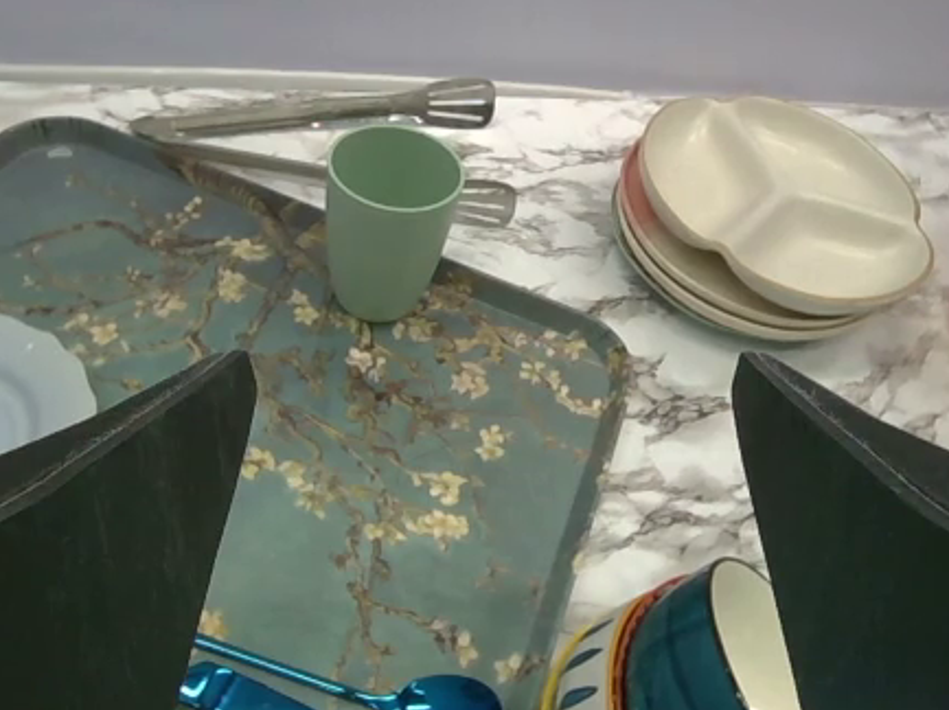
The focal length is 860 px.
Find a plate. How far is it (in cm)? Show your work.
Location: (757, 180)
Edges: (660, 111), (912, 286)
Apparent size = √((912 − 660)² + (286 − 111)²) = 307 px
Real size ≈ 21.1 cm
Distance = focal length × real size ÷ apparent size = 860 × 21.1 ÷ 307 = 59.1 cm
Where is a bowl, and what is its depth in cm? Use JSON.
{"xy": [709, 678], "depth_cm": 28.8}
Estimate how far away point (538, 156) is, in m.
0.70
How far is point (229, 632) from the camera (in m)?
0.40
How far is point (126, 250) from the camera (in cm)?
53.7
